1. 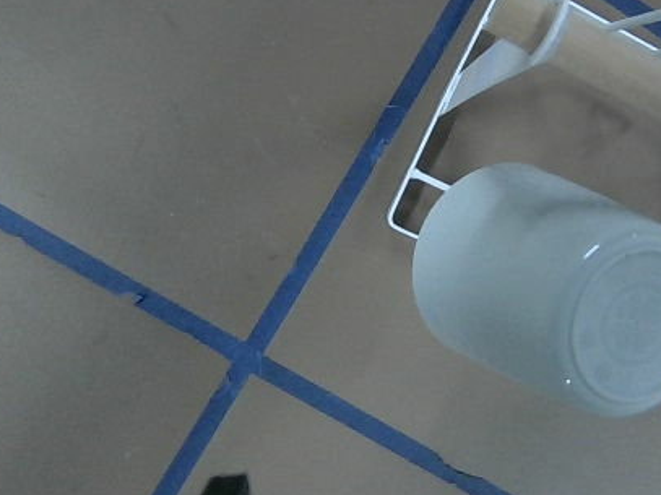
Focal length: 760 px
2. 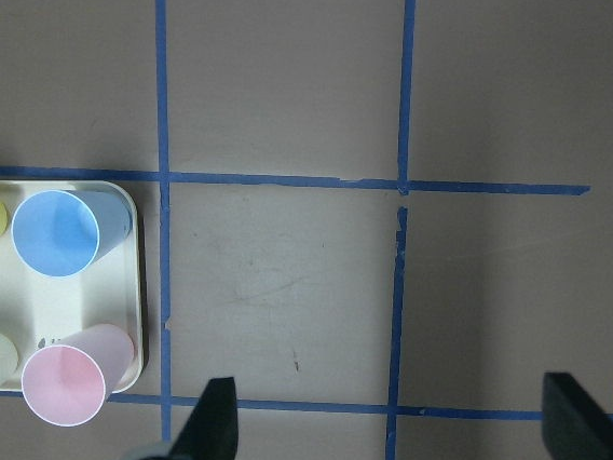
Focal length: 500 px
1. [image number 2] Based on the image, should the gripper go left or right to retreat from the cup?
Right.
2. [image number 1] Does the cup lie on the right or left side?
Right.
